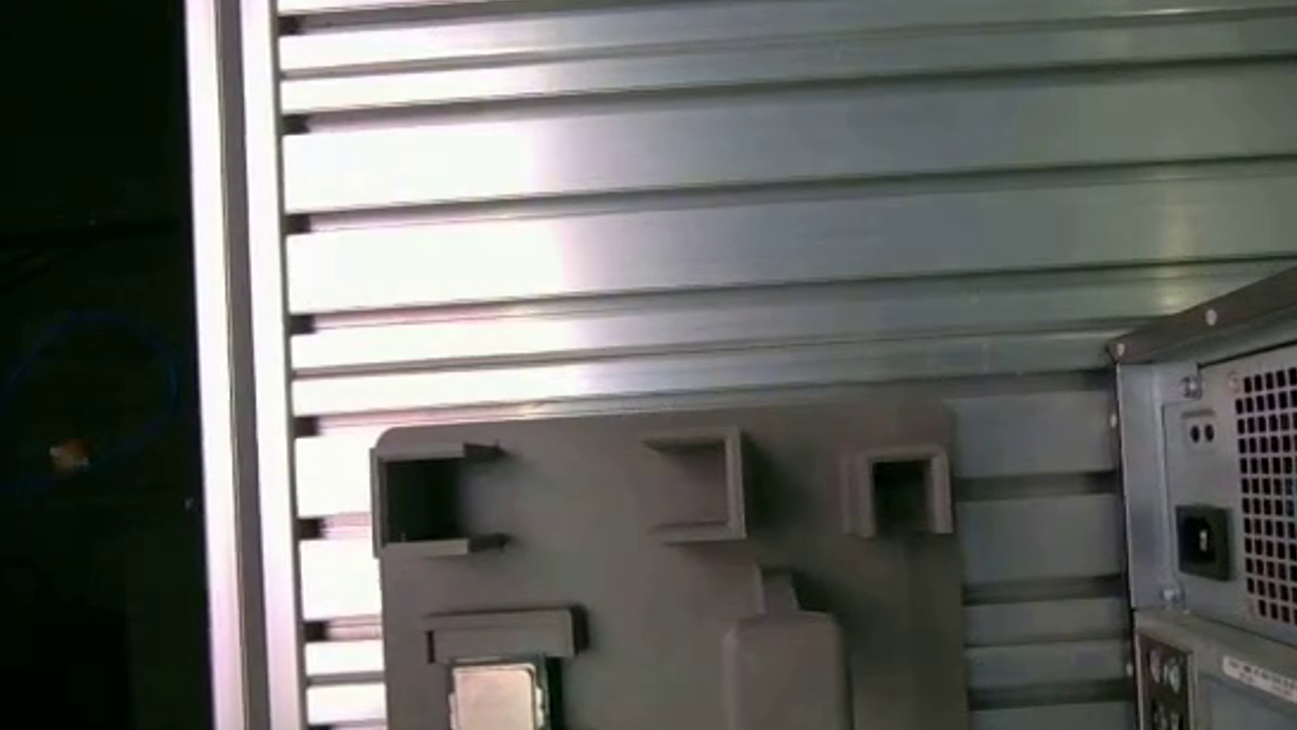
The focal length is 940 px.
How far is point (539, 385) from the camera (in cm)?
36.4
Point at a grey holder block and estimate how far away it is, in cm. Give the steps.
Pixel: (786, 674)
Opposite edges: (724, 664), (845, 655)
Apparent size = √((845 − 724)² + (664 − 655)²) = 121 px
Physical size ≈ 2.8 cm
Depth = focal length × physical size / apparent size = 940 × 2.8 / 121 = 21.8 cm
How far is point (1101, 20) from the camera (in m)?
0.36
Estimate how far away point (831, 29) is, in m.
0.37
